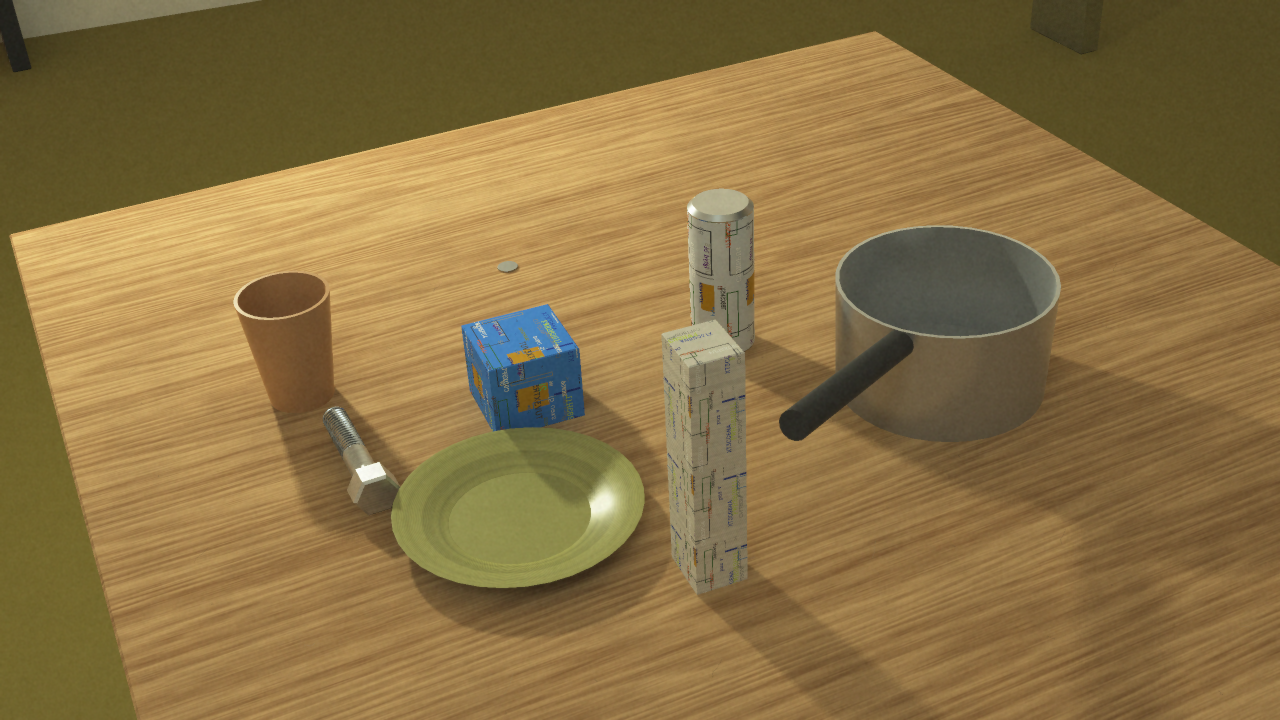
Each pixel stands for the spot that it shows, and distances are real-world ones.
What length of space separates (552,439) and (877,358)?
0.839 feet

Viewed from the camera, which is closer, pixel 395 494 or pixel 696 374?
pixel 696 374

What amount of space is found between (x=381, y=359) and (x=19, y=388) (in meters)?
1.76

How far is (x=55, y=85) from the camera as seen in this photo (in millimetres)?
3977

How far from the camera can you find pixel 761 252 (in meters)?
1.41

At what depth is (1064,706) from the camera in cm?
92.6

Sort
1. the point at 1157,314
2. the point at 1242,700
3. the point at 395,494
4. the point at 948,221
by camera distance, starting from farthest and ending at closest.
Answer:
1. the point at 948,221
2. the point at 1157,314
3. the point at 395,494
4. the point at 1242,700

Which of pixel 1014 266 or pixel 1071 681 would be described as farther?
pixel 1014 266

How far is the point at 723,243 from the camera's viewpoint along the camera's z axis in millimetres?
1198

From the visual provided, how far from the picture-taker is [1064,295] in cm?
131.9

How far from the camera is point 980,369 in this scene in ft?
3.66

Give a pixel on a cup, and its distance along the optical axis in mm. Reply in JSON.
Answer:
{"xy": [291, 339], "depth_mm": 1178}

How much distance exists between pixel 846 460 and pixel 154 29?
363.4 centimetres

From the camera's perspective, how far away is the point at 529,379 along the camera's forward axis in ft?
3.82

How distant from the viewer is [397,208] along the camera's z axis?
59.62 inches

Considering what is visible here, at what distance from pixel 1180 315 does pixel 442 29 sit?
10.445ft

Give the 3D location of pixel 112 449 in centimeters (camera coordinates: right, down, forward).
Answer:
(-41.4, 7.0, 119.6)

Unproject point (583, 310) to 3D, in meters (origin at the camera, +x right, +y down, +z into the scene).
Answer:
(-0.050, -0.043, 1.336)

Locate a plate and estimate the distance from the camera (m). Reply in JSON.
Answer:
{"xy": [517, 507], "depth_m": 1.105}
